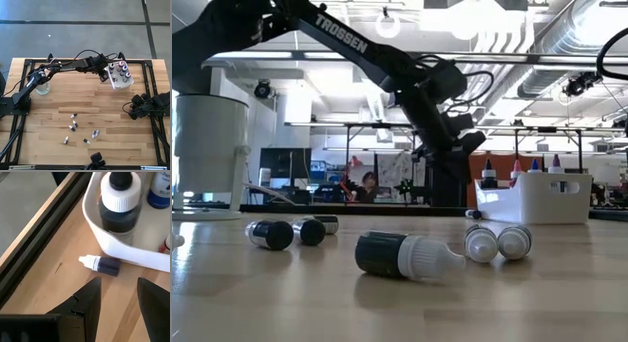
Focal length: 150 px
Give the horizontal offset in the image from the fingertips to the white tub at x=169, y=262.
right by 1.8 inches

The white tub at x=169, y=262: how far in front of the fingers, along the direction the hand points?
1.3 inches

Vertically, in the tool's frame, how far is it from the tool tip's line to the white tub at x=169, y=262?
up by 0.2 inches

